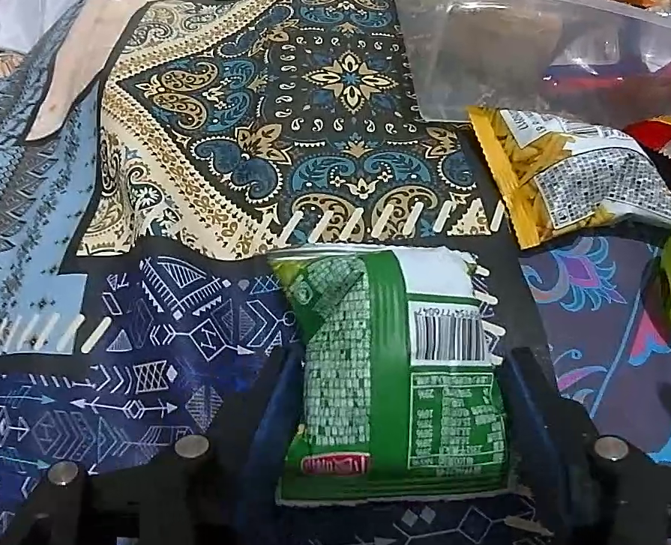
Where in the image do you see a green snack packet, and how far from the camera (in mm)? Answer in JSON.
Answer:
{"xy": [395, 371], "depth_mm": 100}

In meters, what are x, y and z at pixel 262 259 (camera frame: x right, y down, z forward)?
(-0.023, -0.004, 0.144)

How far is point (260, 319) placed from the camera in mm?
133

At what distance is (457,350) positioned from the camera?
10.3 cm

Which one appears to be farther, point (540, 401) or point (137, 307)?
point (137, 307)

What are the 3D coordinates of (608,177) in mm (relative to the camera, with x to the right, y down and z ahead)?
(93, -32, 135)

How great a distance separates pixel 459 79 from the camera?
0.160m

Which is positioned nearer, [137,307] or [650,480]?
[650,480]

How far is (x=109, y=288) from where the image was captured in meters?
0.144

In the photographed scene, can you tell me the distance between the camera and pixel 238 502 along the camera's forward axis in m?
0.069

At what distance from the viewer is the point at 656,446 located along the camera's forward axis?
10.8 cm

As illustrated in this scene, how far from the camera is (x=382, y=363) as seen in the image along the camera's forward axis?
0.100m

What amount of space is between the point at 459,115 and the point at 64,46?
271mm

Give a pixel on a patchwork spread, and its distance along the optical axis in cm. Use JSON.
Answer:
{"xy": [283, 109], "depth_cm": 17.9}

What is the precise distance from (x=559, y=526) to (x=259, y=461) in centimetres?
5.4

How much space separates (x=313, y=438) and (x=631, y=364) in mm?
101

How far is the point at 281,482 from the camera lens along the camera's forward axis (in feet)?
0.337

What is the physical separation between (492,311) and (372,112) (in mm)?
99

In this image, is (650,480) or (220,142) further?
(220,142)
